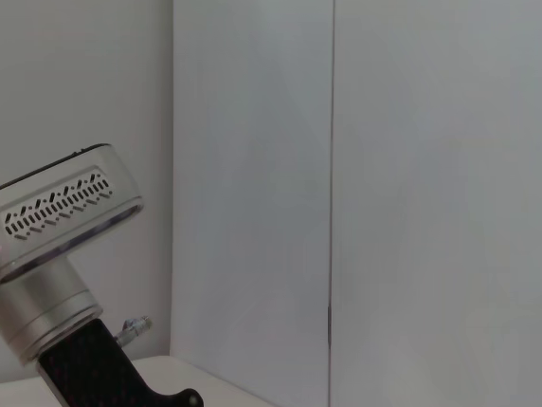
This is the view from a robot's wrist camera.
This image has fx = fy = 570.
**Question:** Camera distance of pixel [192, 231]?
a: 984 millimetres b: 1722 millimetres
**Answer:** a

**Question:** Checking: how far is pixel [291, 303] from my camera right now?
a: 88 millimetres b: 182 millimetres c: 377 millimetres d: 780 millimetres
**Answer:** d

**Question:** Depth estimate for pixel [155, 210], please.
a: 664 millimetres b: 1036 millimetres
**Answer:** b

